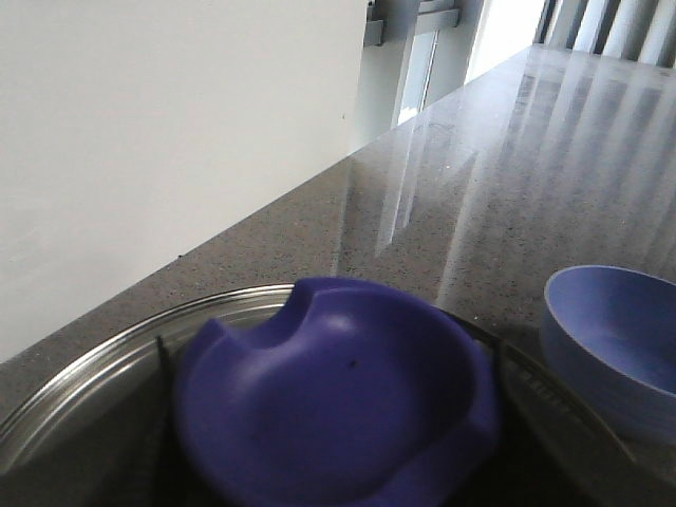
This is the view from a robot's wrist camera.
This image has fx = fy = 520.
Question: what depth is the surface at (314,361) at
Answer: Approx. 10.0 centimeters

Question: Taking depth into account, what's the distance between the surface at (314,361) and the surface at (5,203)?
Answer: Approx. 28.5 centimeters

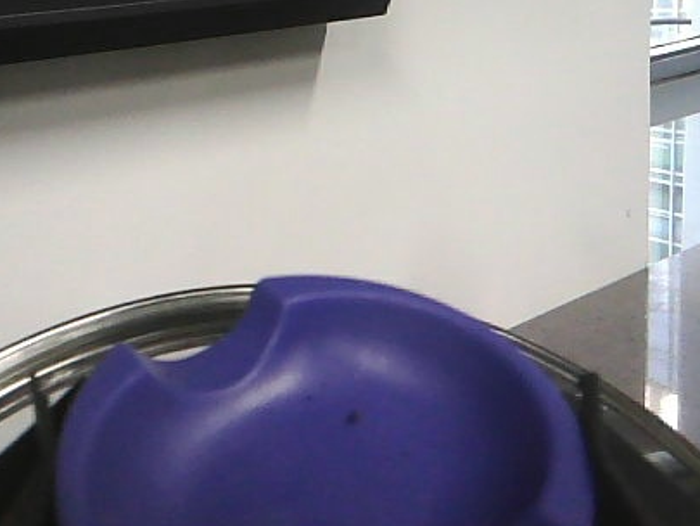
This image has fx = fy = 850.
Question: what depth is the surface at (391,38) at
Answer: Approx. 62.8 centimeters

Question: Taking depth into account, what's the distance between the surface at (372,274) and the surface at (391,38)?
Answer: Approx. 18.1 centimeters

